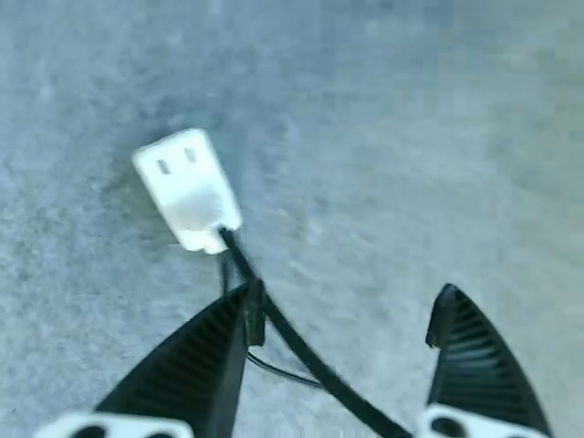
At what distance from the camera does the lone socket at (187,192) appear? About 18.7 cm
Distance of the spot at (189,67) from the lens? About 18.3 cm
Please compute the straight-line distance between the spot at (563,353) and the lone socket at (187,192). About 25.2 cm
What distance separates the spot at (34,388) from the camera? About 21.3 cm
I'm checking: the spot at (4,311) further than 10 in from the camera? No
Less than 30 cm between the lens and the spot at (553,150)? Yes
